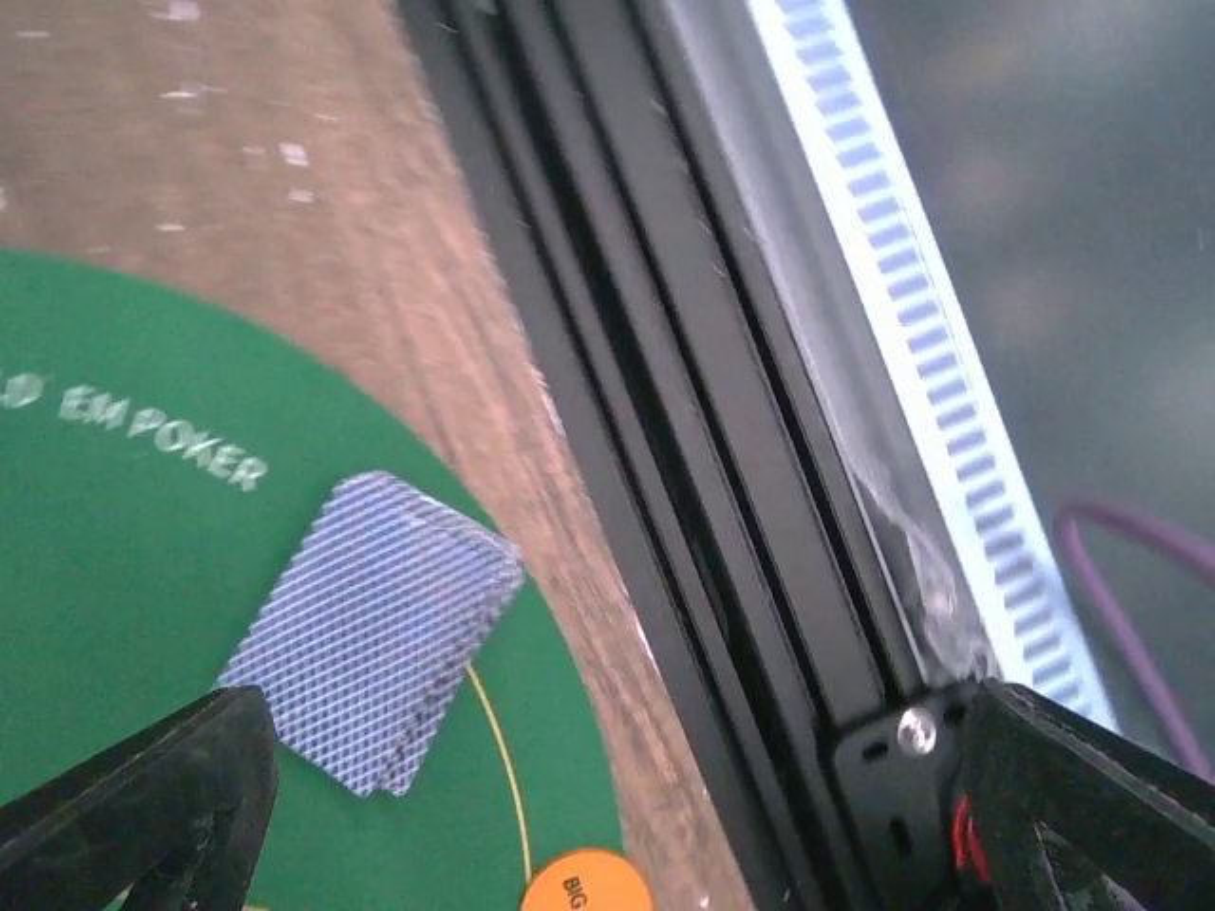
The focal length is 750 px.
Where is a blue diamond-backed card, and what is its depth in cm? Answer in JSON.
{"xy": [393, 589], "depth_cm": 24.1}
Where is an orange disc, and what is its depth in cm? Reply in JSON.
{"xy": [593, 877], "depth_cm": 27.1}
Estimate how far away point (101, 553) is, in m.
0.260
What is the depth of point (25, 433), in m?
0.258
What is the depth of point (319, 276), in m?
0.273
